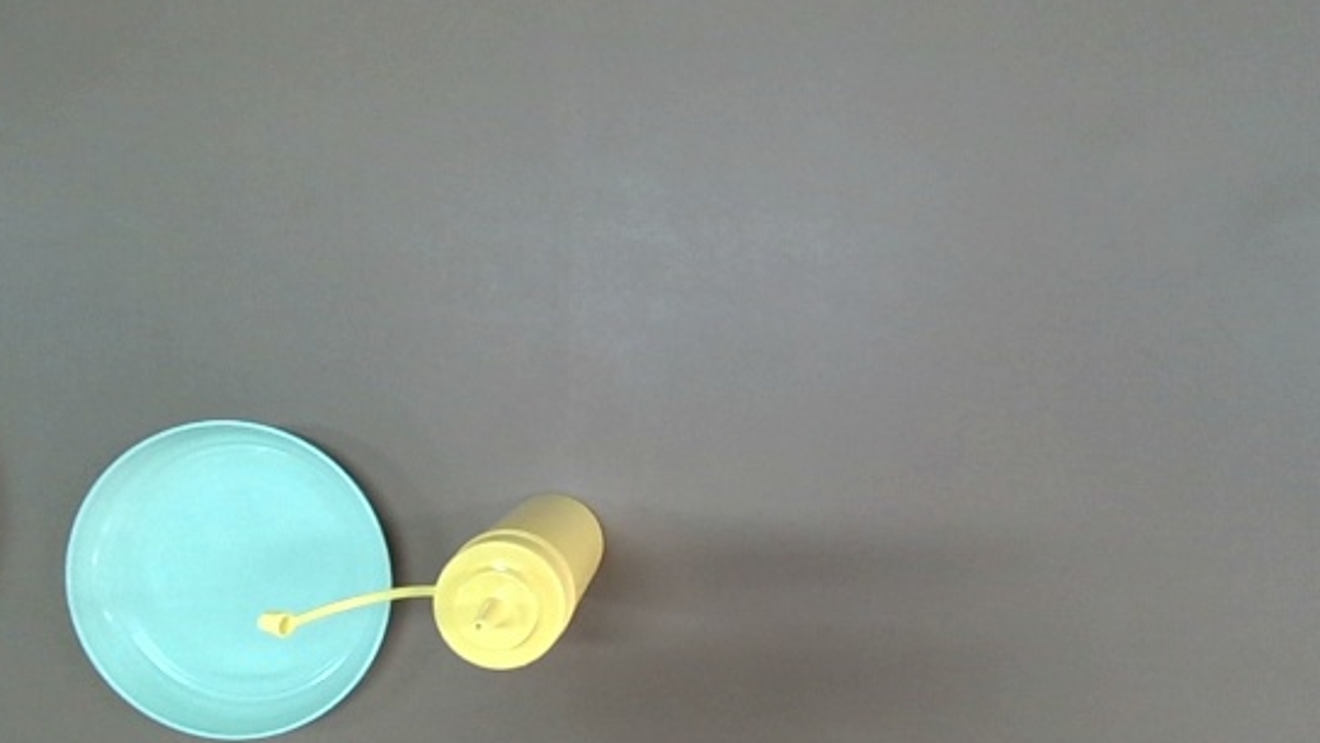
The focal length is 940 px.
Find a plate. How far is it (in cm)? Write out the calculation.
Pixel: (214, 523)
Endpoints: (66, 580), (389, 580)
Span in pixels = 389 − 66 = 323 px
True span ≈ 19.4 cm
Depth = focal length × true span / span in pixels = 940 × 19.4 / 323 = 56.5 cm
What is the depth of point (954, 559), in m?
0.60
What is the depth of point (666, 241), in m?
0.59
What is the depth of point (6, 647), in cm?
59.7
